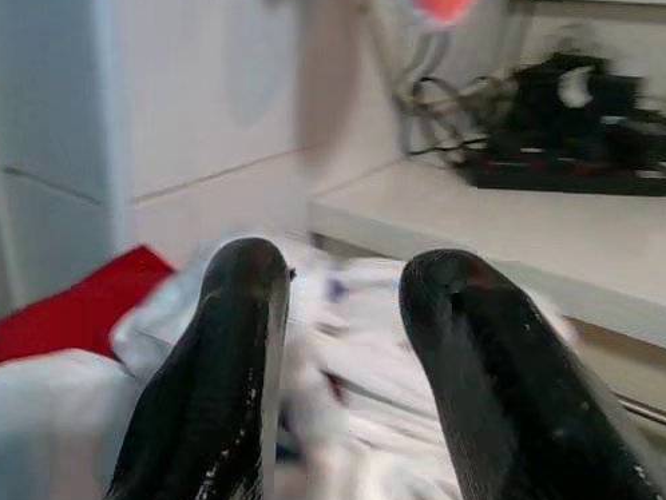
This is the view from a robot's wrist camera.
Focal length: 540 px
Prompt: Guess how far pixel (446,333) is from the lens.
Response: That's 8.4 cm.

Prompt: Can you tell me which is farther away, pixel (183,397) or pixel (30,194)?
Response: Farther: pixel (30,194)

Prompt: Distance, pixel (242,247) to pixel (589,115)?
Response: About 74.0 cm.

